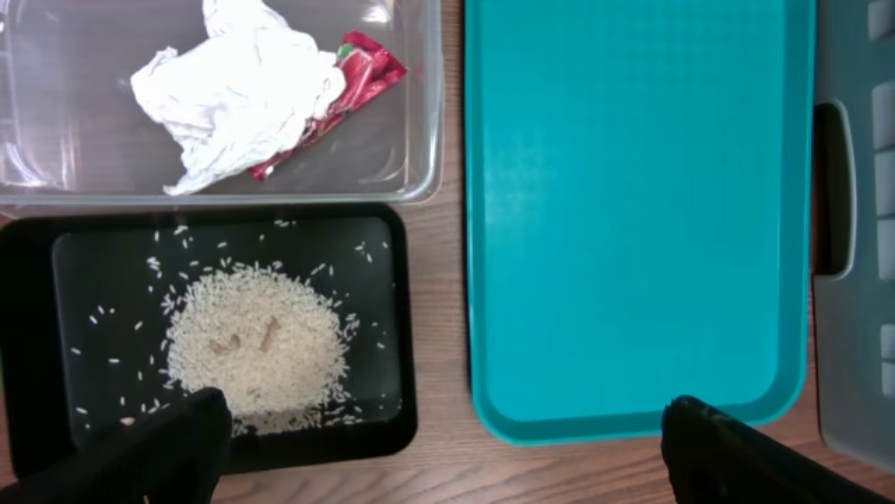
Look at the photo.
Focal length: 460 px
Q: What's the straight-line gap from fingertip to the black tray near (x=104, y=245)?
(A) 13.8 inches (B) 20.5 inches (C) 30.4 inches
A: A
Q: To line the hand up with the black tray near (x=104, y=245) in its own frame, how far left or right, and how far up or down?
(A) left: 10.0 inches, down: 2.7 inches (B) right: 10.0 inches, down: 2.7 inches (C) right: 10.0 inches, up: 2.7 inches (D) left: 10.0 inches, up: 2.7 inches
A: A
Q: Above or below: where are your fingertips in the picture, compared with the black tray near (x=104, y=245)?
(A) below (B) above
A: A
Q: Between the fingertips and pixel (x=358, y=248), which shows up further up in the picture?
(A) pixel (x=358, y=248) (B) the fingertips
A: A
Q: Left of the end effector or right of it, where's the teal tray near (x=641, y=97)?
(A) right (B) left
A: A
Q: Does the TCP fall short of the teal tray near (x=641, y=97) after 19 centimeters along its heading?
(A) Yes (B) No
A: A
